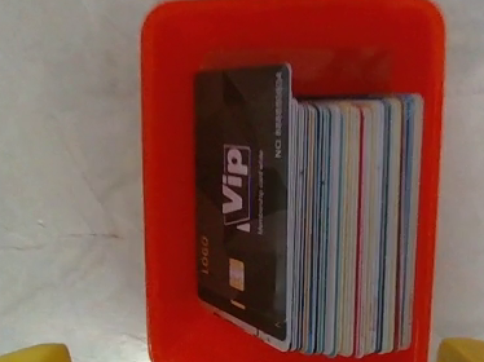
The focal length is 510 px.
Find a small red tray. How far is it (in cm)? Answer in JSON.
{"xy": [348, 44], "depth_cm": 15.7}
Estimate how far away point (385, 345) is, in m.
0.169
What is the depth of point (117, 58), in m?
0.210
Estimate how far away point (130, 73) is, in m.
0.210
